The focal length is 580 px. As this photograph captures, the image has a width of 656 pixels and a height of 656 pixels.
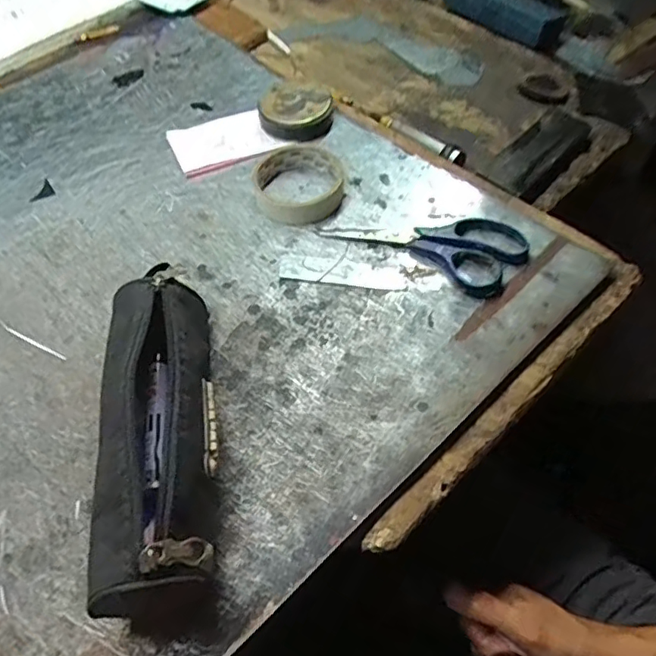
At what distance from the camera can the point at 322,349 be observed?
0.450 metres

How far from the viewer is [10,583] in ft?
1.188

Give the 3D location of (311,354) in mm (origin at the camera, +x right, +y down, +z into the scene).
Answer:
(-13, 21, 448)

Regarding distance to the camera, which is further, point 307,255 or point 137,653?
point 307,255

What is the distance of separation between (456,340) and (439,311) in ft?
0.107

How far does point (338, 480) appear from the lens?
1.274 ft

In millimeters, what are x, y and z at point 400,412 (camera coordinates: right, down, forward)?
(52, 60, 413)

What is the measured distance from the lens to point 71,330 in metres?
0.466

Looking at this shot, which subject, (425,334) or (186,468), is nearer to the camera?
(186,468)

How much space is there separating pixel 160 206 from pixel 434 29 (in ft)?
1.512

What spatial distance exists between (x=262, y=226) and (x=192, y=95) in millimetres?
225

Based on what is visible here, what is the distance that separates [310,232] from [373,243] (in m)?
0.058

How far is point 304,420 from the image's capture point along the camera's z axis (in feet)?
1.366

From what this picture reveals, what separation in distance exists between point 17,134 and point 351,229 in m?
0.379

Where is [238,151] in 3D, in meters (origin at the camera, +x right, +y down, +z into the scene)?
(-0.091, -0.180, 0.591)

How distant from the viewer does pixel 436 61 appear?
69.5 cm

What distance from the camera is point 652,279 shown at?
1.127 metres

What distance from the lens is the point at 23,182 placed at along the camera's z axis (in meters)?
0.566

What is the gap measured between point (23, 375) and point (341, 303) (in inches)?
10.03

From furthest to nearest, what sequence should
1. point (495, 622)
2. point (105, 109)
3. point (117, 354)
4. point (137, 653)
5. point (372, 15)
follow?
point (372, 15) > point (105, 109) > point (495, 622) > point (117, 354) > point (137, 653)

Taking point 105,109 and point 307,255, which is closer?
point 307,255

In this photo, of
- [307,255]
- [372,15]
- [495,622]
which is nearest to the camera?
[495,622]

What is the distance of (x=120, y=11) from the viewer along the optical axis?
725mm
